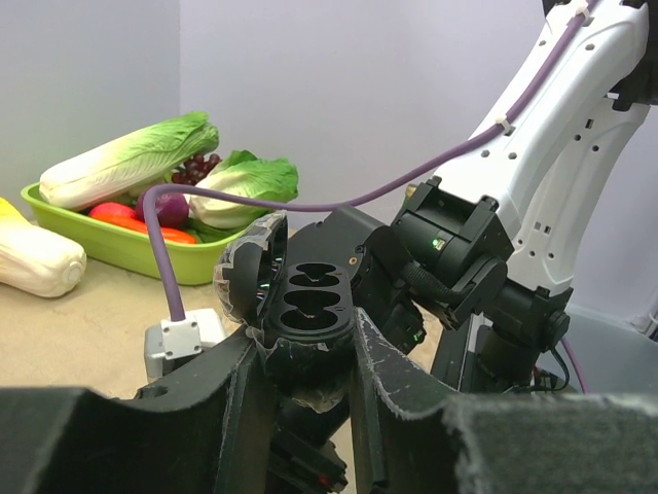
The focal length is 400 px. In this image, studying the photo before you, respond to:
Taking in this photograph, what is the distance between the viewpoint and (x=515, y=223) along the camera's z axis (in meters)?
0.284

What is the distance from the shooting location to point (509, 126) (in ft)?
0.933

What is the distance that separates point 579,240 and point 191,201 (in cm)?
51.9

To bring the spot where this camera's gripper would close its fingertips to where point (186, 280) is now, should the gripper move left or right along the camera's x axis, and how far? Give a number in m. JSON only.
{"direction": "left", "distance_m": 0.205}

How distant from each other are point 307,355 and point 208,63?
35.46 inches

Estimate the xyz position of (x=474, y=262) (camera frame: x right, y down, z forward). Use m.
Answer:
(0.091, 0.008, 0.262)

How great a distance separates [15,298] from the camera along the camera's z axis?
0.494 meters

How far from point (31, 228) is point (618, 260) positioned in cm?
88.8

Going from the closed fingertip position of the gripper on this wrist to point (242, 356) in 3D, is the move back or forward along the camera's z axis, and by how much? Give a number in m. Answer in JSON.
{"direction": "back", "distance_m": 0.054}

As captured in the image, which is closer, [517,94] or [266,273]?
[266,273]

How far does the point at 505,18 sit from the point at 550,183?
388mm

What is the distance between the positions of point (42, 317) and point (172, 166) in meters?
0.315

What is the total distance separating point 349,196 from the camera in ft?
2.707

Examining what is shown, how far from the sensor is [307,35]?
75.1cm

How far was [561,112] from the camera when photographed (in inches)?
10.95

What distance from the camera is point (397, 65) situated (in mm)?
709

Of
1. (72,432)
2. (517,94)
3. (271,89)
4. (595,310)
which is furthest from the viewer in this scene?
(271,89)

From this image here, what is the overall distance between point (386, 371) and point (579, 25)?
317 mm

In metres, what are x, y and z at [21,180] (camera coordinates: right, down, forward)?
(-0.506, -0.112, 0.637)

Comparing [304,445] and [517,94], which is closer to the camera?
[304,445]

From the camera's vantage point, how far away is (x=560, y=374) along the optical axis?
1.774 ft

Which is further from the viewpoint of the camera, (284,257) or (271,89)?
(271,89)

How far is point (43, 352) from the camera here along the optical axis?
1.396ft

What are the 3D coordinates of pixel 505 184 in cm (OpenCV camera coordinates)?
(11.5, -4.4, 26.9)

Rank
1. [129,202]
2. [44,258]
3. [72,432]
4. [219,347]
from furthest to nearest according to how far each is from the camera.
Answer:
[129,202], [44,258], [219,347], [72,432]

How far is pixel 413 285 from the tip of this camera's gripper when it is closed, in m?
0.116

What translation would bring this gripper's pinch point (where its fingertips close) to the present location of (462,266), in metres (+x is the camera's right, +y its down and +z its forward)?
(0.089, -0.014, 0.106)
